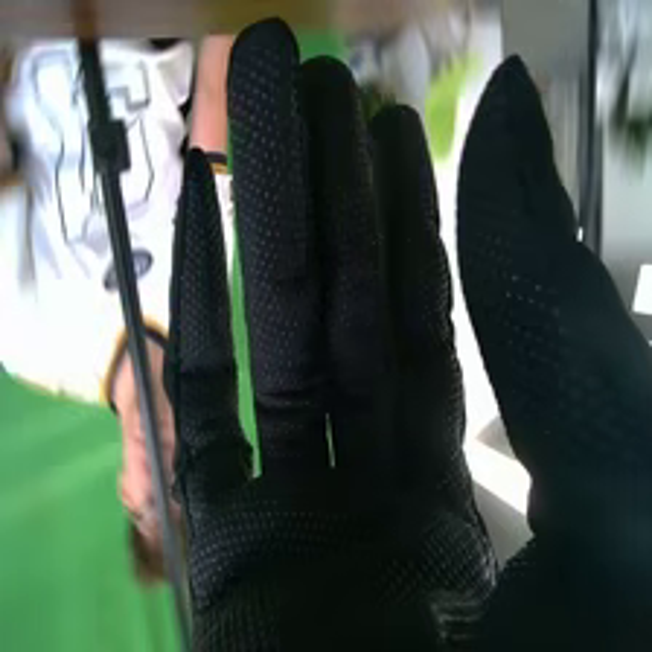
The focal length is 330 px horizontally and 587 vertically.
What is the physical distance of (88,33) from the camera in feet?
0.995

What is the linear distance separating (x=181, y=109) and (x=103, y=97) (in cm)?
36.9

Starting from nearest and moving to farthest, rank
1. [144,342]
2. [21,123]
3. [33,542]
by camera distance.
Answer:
[144,342] < [21,123] < [33,542]

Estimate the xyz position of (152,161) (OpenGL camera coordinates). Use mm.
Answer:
(-347, 180, -642)

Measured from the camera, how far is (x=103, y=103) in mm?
315

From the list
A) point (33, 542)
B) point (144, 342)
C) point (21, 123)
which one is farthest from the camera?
point (33, 542)

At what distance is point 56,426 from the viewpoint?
2.969ft

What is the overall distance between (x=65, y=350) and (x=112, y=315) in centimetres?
9.0

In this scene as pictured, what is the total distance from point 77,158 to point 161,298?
0.203 metres

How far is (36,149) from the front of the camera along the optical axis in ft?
1.928

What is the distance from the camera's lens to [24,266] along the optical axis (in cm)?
59.5

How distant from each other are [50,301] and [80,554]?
548mm

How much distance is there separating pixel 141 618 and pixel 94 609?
12.7cm

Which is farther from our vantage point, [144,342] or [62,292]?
[62,292]

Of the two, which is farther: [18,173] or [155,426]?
[18,173]

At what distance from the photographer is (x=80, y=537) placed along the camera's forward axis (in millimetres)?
943

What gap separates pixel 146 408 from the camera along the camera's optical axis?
1.131 feet

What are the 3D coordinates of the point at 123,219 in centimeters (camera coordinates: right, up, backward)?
(-20.5, 5.9, -32.6)

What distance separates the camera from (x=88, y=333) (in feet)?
2.147

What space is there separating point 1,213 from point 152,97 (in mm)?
276

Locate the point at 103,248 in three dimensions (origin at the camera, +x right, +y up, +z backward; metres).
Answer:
(-0.445, 0.083, -0.642)

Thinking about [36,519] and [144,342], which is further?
[36,519]

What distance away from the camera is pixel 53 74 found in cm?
58.4
